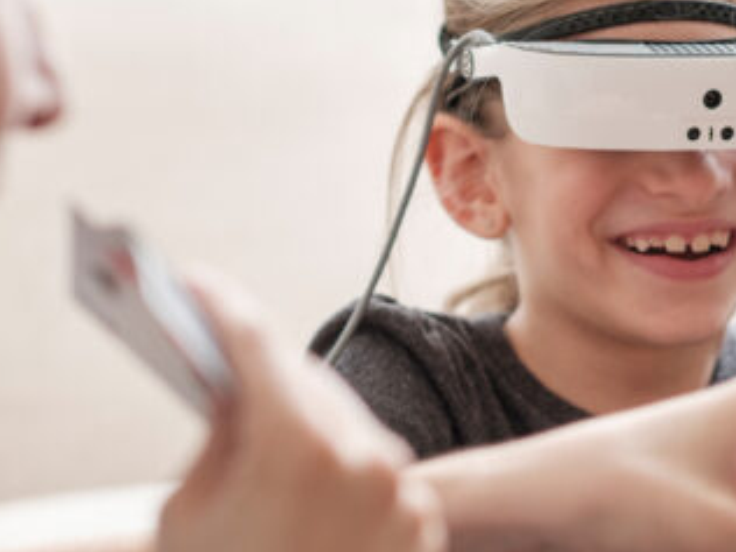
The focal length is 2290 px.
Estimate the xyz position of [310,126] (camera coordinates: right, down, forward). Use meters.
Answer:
(-0.07, -0.19, 2.90)

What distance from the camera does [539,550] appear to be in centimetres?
120

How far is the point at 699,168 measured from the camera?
1.70m

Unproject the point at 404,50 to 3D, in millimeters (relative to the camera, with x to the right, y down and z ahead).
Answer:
(47, -291, 2957)

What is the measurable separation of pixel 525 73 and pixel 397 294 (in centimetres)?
93

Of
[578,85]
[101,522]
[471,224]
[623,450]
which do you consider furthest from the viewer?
[101,522]

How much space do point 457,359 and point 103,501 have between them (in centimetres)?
81

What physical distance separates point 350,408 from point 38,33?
0.27 m

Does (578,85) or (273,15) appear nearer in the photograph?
(578,85)

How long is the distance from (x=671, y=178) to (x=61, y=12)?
1.38m

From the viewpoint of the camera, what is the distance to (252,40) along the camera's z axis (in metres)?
2.93

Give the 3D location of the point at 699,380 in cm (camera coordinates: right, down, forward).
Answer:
(26, 8, 181)

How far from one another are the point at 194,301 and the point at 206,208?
1.90 metres

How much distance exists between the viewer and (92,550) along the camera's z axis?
4.33ft

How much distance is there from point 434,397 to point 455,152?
24 centimetres

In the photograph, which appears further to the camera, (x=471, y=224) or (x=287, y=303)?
(x=287, y=303)

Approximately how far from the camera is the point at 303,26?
295 cm

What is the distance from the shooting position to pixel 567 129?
1580 mm

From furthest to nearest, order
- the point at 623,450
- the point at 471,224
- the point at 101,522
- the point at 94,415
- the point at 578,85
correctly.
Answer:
the point at 94,415, the point at 101,522, the point at 471,224, the point at 578,85, the point at 623,450

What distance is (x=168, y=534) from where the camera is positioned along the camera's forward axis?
0.93 meters

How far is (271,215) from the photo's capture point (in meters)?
2.85

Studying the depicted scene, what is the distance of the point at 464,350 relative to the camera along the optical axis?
1754 millimetres

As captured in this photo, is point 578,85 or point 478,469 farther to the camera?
point 578,85
